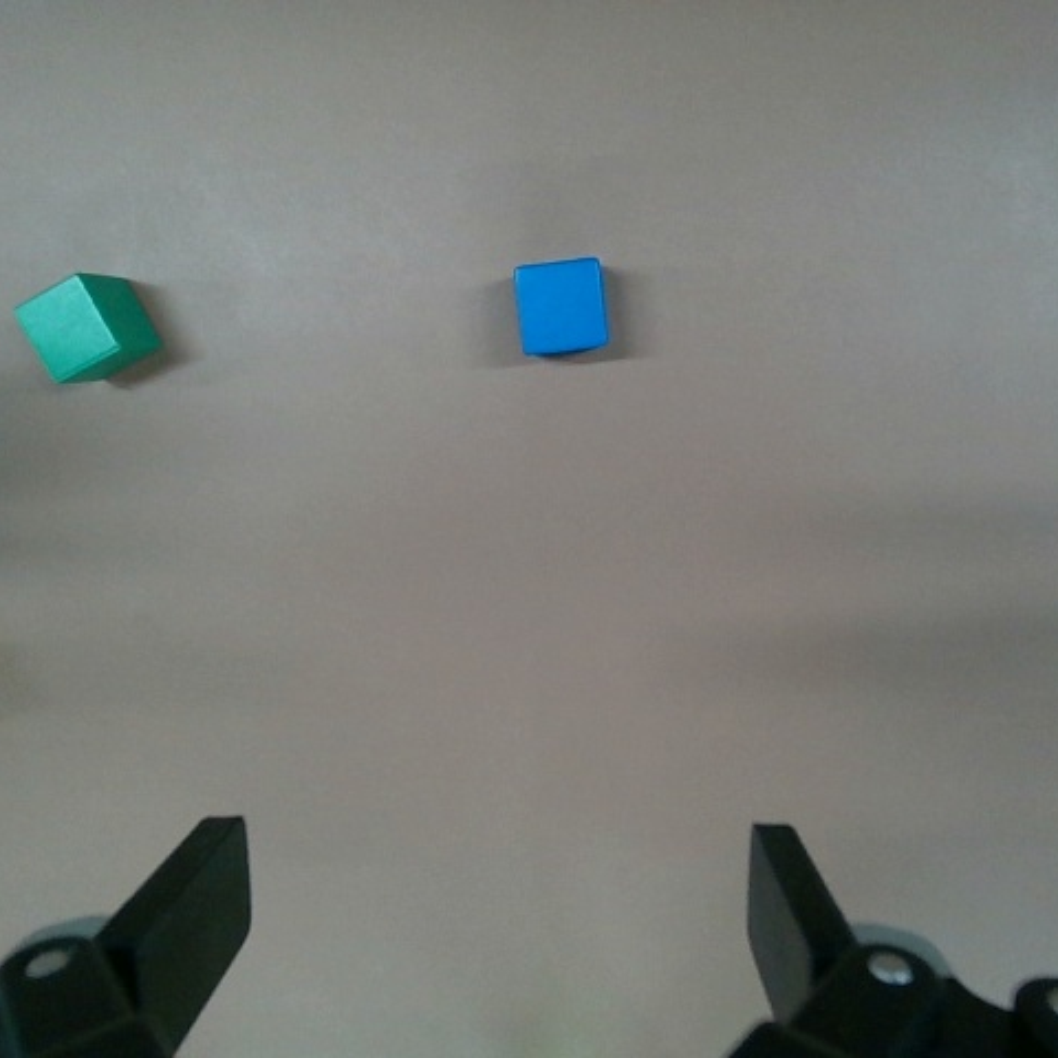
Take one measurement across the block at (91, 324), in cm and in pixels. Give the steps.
Real span ~ 6.6 cm
Opposite edges: (39, 354), (137, 299)
Span in pixels = sqrt((137 - 39)**2 + (354 - 299)**2) = 112 px
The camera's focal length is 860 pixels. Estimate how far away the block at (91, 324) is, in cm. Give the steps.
Distance = focal length * real span / span in pixels = 860 * 6.6 / 112 = 50.7 cm
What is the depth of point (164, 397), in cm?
55.4
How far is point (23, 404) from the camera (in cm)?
56.0
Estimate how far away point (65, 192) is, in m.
0.529
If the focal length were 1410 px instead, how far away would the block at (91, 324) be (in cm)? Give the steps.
Distance = focal length * real span / span in pixels = 1410 * 6.6 / 112 = 83.1 cm
